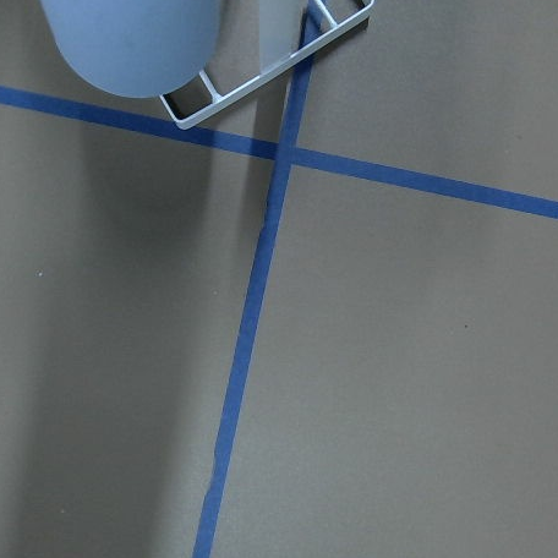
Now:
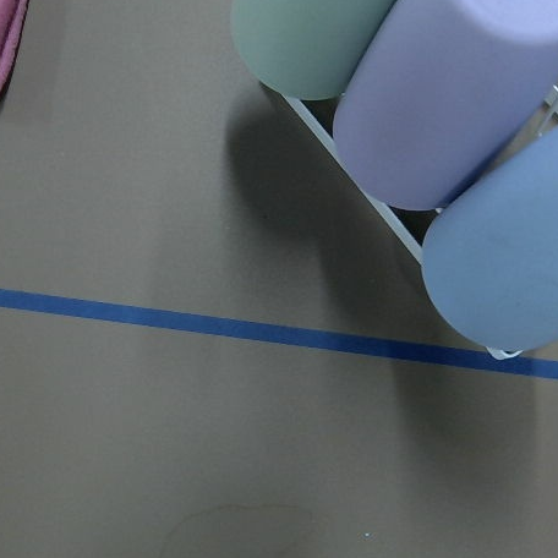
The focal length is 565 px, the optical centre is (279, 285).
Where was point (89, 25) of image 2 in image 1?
out of view
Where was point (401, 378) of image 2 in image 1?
[88, 140]
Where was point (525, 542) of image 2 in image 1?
[183, 291]
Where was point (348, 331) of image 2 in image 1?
[41, 91]
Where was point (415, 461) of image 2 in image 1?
[92, 216]
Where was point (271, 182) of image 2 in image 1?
out of view
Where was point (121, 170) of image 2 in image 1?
out of view
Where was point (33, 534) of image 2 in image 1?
out of view
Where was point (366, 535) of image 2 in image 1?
[42, 275]
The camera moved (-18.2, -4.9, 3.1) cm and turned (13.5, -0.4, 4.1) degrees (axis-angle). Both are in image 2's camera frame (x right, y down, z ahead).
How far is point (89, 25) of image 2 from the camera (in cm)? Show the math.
Match in image 1: out of view, so can't triangulate
Estimated depth ≈ 35.7 cm
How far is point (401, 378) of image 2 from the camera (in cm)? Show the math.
Match in image 1: (88, 140)
Lens distortion: small
Without the rotation = (88, 140) rotated by (-13.5, 0.4, -4.1) degrees = (93, 290)
Disparity in x = 93 − 401 = -308 px
Pixels from centre = 93 − 279 = -186 px
Depth = (focal length × move right − pixels from centre × move ahead) / disparity = (565 × (-18.2) − (-186) × 3.1) / (-308) = (-10283 − (-576.6)) / (-308) = -9706.4 / (-308) = 31.5 cm
